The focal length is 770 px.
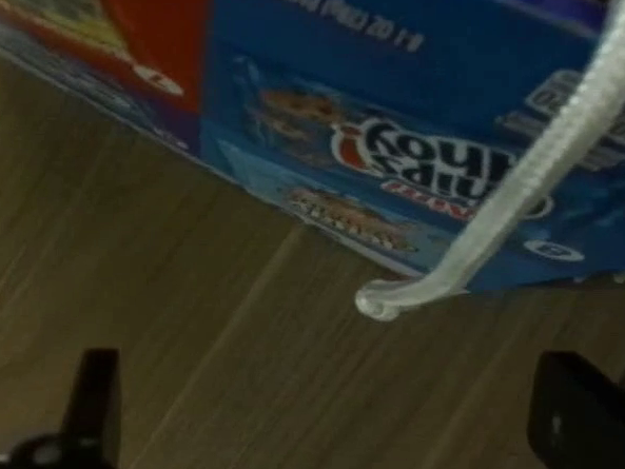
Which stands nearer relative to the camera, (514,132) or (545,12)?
(545,12)

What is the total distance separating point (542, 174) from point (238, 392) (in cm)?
24.2

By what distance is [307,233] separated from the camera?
0.356 metres

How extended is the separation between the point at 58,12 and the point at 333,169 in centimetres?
8.4

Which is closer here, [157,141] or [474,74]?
[474,74]

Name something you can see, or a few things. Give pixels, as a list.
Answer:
- rope [569,123]

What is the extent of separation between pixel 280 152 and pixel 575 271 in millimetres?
85

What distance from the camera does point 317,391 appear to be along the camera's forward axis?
35.3 centimetres

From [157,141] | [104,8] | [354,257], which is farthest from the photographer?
[354,257]

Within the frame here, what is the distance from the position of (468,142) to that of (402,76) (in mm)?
23

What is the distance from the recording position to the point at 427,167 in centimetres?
18.3

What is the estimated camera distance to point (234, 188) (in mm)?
352

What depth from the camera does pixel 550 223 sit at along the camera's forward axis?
7.46 inches

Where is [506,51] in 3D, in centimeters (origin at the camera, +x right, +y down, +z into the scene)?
(2.9, -2.8, 12.7)

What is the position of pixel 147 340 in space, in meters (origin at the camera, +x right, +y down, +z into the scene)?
(-0.075, 0.048, 0.341)

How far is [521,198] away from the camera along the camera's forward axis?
0.448 feet

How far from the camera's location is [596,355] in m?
0.377

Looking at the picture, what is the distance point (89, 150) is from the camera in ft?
1.119
